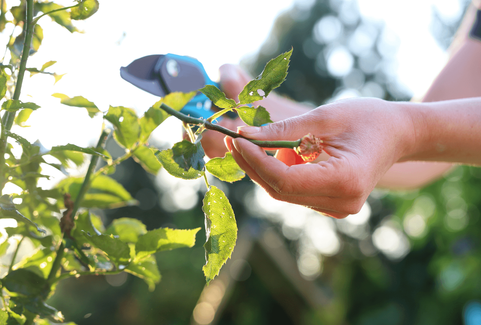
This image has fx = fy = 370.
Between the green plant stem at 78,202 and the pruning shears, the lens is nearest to the green plant stem.
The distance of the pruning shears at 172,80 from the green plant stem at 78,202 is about fourteen centimetres.
